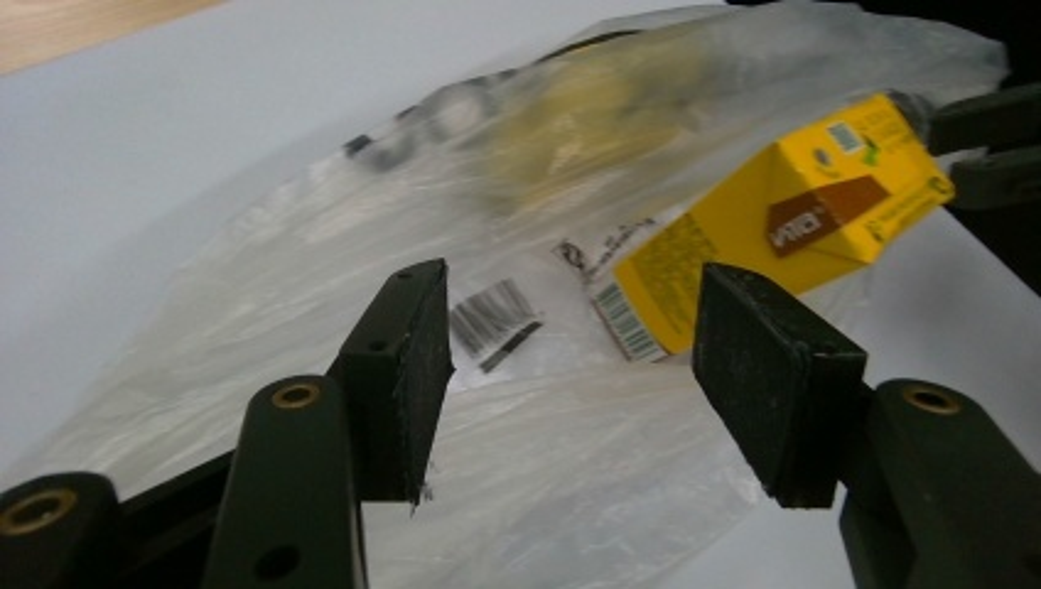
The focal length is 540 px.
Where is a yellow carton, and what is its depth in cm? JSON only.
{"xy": [801, 219], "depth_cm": 13.9}
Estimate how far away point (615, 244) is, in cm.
24.2
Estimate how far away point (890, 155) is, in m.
0.15
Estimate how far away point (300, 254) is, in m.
0.19
